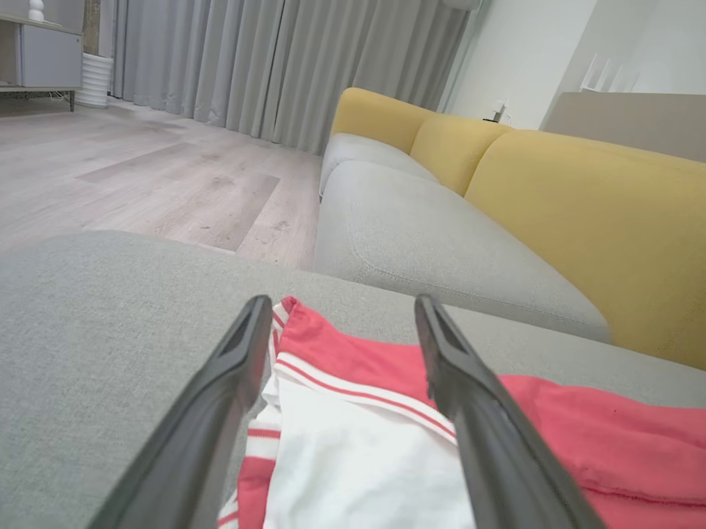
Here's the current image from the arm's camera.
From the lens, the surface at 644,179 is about 0.796 m away.
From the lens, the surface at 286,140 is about 3.531 m away.
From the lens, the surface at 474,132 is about 1.739 m away.
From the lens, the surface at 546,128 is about 1.725 m away.
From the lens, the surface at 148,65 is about 3.157 m away.
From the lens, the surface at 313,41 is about 3.207 m away.
